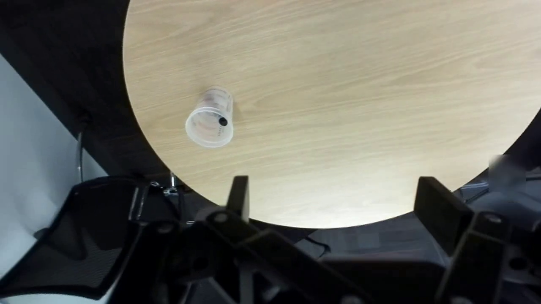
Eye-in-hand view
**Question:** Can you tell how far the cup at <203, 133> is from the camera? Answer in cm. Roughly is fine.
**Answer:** 64

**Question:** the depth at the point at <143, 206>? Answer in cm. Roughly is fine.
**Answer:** 120

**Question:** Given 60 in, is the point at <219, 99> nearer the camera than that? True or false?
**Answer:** true

